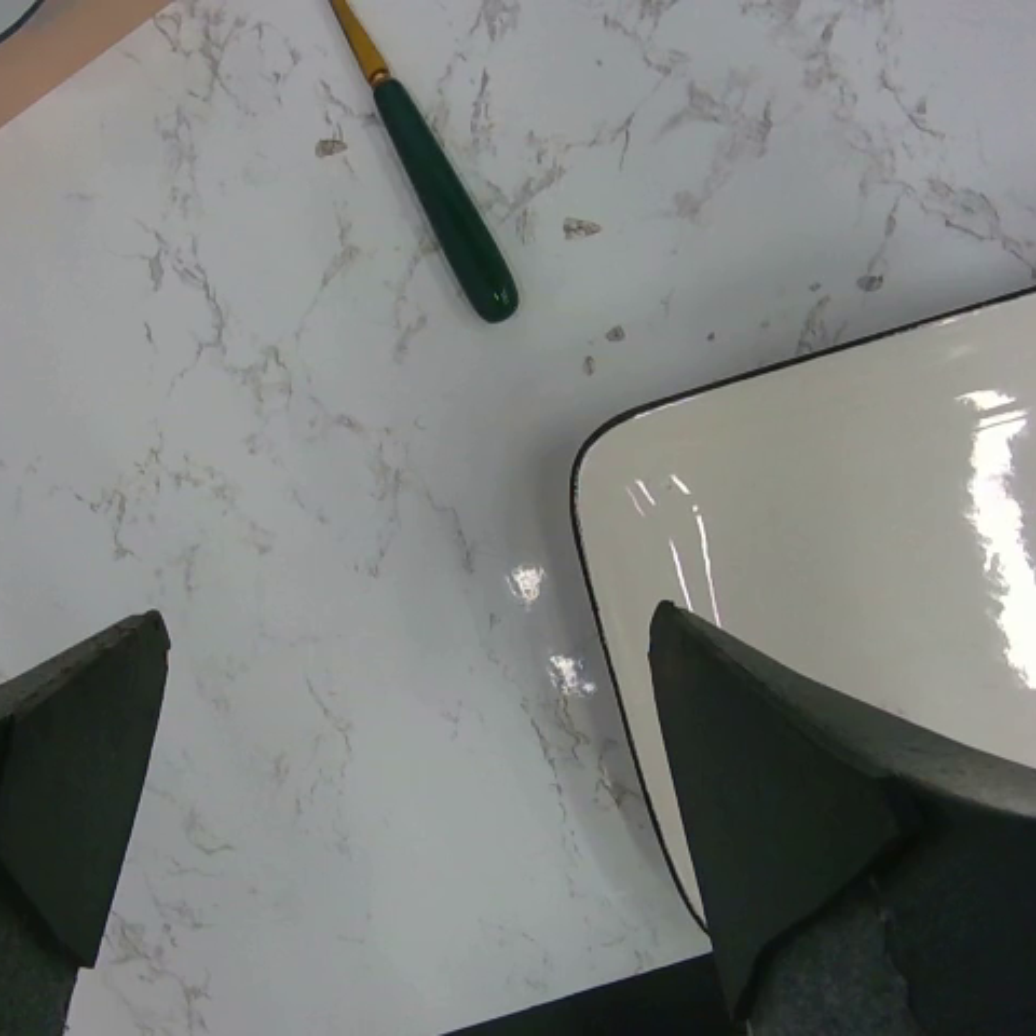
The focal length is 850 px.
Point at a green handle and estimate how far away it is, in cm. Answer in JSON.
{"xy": [471, 249], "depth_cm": 25.1}
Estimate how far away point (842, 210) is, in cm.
23.6
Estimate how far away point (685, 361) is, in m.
0.249
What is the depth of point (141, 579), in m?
0.299
